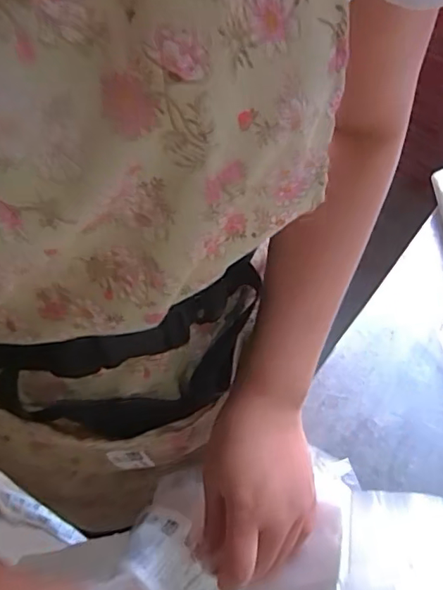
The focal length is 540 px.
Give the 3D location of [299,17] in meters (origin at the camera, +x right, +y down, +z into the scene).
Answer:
(0.028, -0.090, 0.177)

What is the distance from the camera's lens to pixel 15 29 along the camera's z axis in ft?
0.53

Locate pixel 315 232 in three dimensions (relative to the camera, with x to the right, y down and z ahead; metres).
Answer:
(0.073, -0.045, 0.387)

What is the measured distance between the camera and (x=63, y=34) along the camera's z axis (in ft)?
0.54

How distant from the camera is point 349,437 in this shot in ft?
1.45

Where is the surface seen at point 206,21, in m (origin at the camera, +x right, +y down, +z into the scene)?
(-0.001, -0.078, 0.161)

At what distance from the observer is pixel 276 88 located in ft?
0.62

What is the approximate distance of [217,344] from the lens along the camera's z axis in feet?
1.31

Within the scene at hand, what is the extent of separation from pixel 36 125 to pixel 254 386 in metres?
0.24

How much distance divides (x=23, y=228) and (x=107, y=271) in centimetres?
6.2

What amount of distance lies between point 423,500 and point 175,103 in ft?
0.95

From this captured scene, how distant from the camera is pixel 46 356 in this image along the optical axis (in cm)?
34.8

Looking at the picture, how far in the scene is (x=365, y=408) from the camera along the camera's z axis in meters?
0.45

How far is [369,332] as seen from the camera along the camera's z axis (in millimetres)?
499

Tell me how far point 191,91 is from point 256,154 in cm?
4.3

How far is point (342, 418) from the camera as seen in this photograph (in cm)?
45.3
